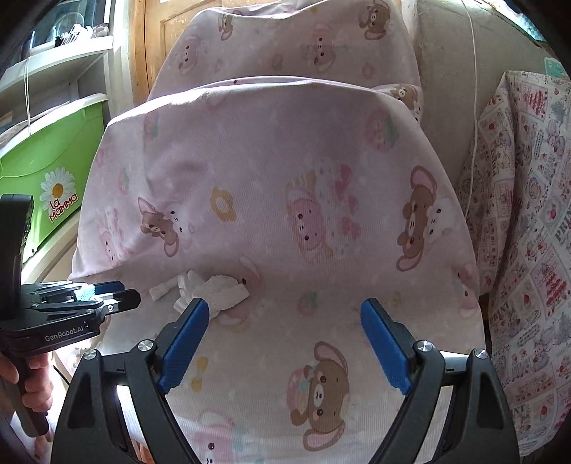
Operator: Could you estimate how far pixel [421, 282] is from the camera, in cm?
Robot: That's 19.8 centimeters.
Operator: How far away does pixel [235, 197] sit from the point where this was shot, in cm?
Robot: 18.2 centimeters or so.
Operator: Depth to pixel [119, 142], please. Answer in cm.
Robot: Around 17.9 centimeters.
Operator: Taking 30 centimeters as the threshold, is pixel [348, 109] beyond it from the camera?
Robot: Nope.
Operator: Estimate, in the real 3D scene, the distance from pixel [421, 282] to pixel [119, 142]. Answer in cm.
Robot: I get 37.0 centimeters.
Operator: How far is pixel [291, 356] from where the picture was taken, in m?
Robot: Its depth is about 0.175 meters.
